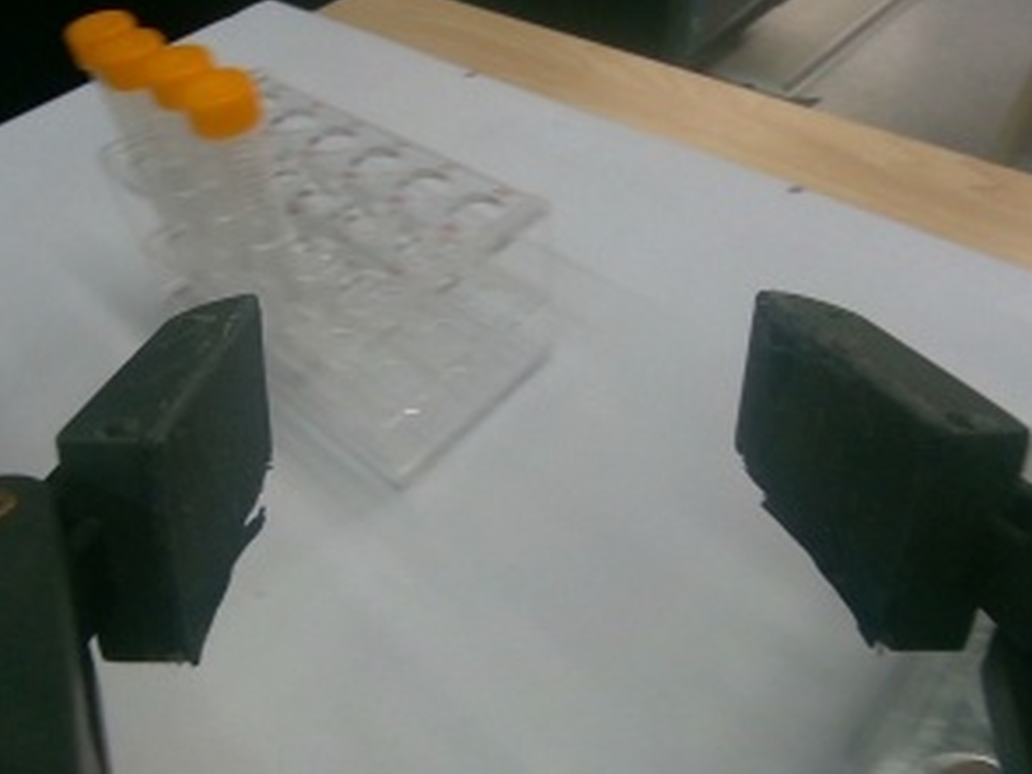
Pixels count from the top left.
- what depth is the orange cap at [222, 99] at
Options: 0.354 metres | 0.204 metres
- 0.204 metres
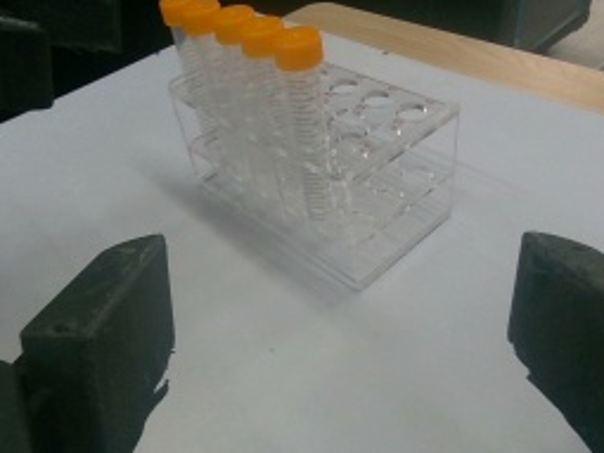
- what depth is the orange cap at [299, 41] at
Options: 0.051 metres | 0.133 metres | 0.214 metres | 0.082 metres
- 0.214 metres
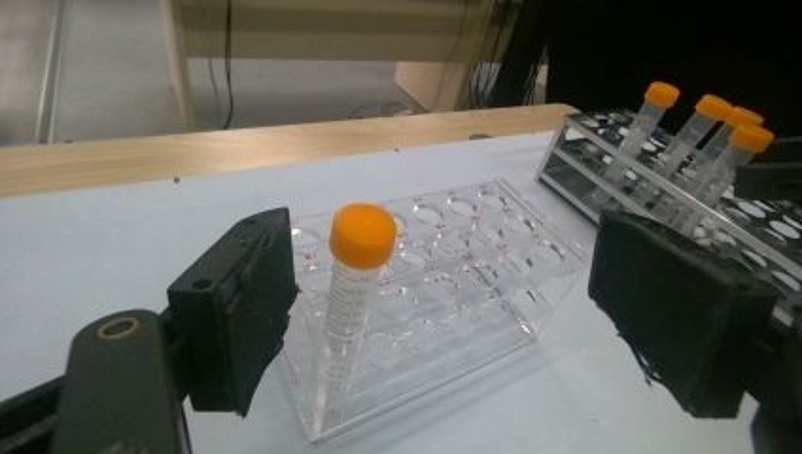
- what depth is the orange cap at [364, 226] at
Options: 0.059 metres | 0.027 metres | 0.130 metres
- 0.130 metres
